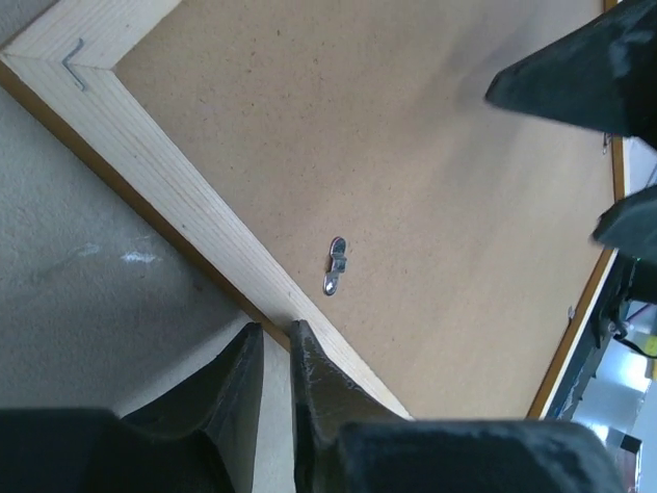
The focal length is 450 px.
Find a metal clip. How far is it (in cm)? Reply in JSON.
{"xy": [338, 244], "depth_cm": 17.6}
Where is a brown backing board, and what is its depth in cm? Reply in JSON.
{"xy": [314, 101], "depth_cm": 15.1}
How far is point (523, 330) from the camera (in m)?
0.340
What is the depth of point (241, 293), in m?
0.143
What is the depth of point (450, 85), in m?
0.203
